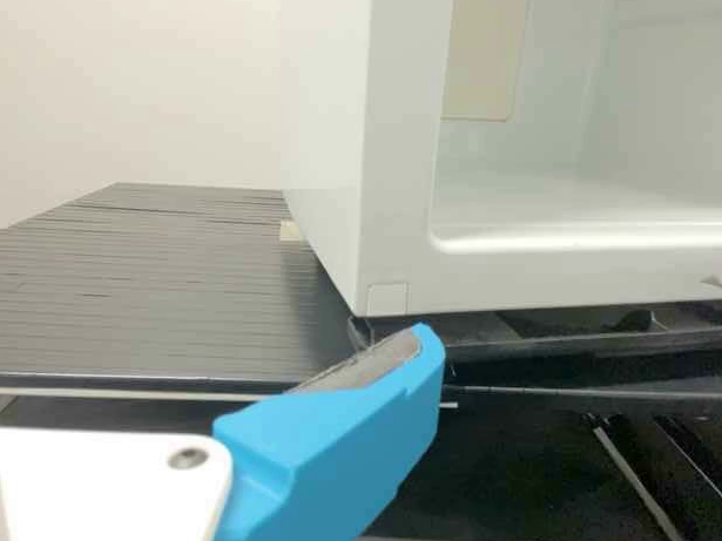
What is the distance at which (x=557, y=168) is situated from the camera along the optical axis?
55.6 cm

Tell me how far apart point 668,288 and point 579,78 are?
0.32 meters

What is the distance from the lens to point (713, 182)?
0.41 metres

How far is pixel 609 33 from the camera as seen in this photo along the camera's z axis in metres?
0.51

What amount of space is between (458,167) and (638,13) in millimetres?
205

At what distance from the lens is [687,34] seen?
17.00 inches

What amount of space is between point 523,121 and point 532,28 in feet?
0.28

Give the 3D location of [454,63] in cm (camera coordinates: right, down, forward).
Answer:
(8.9, -19.5, 50.4)

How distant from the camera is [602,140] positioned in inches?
20.73

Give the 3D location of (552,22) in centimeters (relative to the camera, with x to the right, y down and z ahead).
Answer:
(18.1, -23.5, 50.8)

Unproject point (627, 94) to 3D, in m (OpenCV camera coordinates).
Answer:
(0.247, -0.163, 0.496)

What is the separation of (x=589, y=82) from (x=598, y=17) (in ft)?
0.20

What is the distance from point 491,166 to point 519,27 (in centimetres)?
13.0

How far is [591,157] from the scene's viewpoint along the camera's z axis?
21.33 inches

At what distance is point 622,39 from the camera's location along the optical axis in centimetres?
49.8

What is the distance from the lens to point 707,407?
0.27 m

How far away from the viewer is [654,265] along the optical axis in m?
0.28

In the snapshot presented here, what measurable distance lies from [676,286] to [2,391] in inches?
14.05
